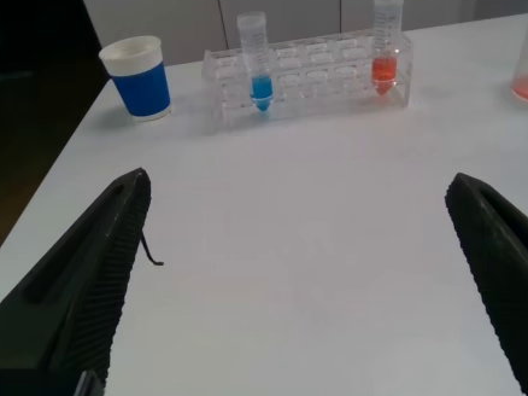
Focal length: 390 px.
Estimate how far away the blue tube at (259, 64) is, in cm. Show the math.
True size ≈ 10.9 cm
Edge pixels: (249, 12), (268, 109)
Apparent size = sqrt((268 - 249)^2 + (109 - 12)^2) = 99 px
Depth = focal length * true size / apparent size = 390 * 10.9 / 99 = 42.9 cm
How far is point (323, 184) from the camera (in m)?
0.379
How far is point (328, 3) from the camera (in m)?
1.265
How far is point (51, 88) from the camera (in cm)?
271.4
